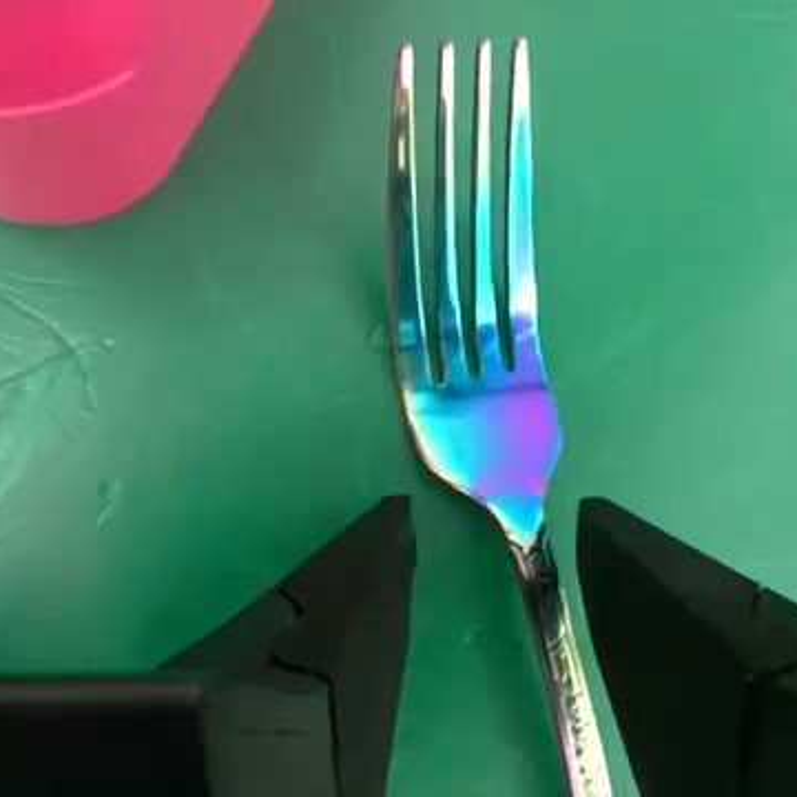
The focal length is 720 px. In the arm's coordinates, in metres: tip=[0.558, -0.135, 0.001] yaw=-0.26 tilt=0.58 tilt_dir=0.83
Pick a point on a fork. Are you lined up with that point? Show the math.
Fork: at (477, 399)
Spot straight below the gripper: (489, 530)
Offset right in the image ≈ -0.008 m
Offset up in the image ≈ 0.018 m
Image right, in the arm's axes = (cos(yaw), sin(yaw)) = (cos(-0.26), sin(-0.26)) = (0.966, -0.257)
Image up, in the arm's axes = (-sin(yaw), cos(yaw)) = (0.257, 0.966)
Move = offset right × image right + offset up × image up = -0.008 × (0.966, -0.257) + 0.018 × (0.257, 0.966) = (-0.003, 0.019) m
New position = tip + move = (0.558, -0.135) + (-0.003, 0.019) = (0.555, -0.116) m
Length of the move = √((-0.003)² + 0.019²) = 0.019 m
Lined up (within 0.02 m)? 0.019 < 0.02, so yes
